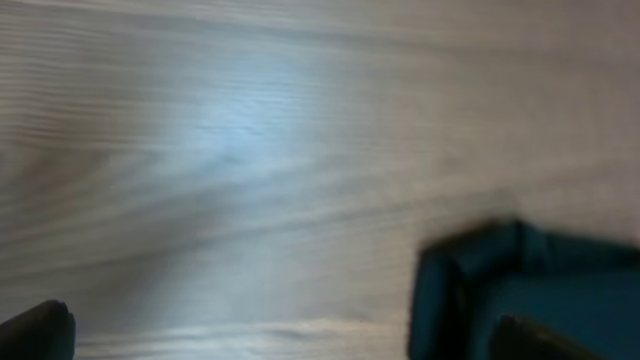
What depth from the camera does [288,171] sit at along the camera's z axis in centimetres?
31.5

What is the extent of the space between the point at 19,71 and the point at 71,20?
0.044 meters

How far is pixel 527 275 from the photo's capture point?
341mm

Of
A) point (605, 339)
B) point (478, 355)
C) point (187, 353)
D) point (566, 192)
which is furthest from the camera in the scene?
point (566, 192)

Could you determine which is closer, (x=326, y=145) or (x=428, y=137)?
(x=326, y=145)

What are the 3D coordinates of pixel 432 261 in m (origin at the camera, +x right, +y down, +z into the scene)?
(0.086, 0.063, 0.350)

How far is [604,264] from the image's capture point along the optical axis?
0.376m

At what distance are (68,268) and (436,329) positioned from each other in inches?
10.75

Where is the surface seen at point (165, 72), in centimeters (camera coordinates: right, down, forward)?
(-10.2, -7.1, 28.2)

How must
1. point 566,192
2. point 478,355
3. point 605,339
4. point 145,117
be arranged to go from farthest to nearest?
point 566,192
point 605,339
point 478,355
point 145,117

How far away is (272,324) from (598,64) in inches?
14.33

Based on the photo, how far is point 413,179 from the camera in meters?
0.351

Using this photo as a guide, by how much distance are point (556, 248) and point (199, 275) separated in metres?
0.275

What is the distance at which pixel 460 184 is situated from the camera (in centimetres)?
36.7

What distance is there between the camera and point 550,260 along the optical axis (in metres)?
0.352

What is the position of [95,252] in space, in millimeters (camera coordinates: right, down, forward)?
(-146, 47, 274)

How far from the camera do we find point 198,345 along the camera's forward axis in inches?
11.87

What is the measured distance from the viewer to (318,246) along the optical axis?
0.327 m

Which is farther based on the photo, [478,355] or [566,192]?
[566,192]

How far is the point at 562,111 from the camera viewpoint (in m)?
0.399

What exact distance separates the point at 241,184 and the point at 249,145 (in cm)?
2.8

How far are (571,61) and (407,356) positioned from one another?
0.290 metres

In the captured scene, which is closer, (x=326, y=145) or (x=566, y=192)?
(x=326, y=145)
